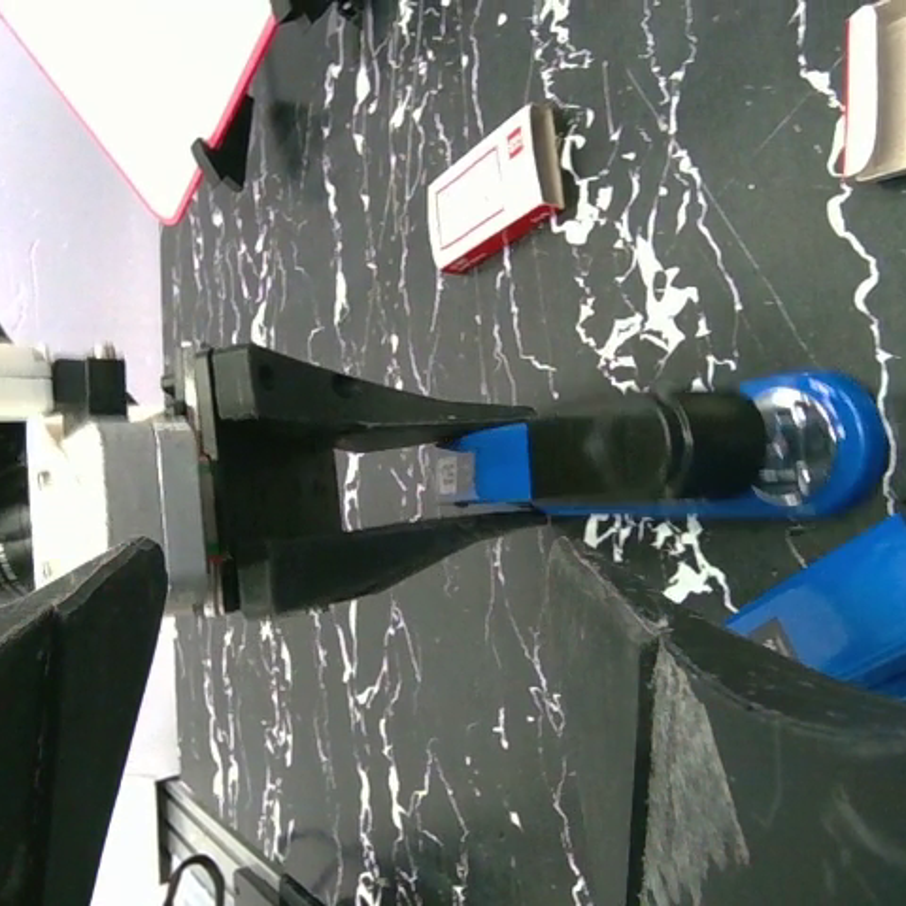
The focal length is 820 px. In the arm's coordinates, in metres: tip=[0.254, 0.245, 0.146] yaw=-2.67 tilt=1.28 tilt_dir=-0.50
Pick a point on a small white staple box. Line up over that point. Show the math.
Small white staple box: pixel (495, 193)
Going straight down, the gripper lands at: (810, 535)
Gap right in the image ≈ -0.115 m
Gap up in the image ≈ 0.125 m
Image right, in the arm's axes = (cos(yaw), sin(yaw)) = (cos(-2.67), sin(-2.67)) = (-0.891, -0.454)
Image up, in the arm's axes = (-sin(yaw), cos(yaw)) = (0.454, -0.891)
Move = gap right * image right + gap up * image up = -0.115 * (-0.891, -0.454) + 0.125 * (0.454, -0.891) = (0.159, -0.059) m
Goal = tip + move = (0.254, 0.245) + (0.159, -0.059) = (0.413, 0.186) m
Length of the move = sqrt(0.159^2 + (-0.059)^2) = 0.170 m
Lined up before moving (within 0.02 m)? 0.170 >= 0.02, so no
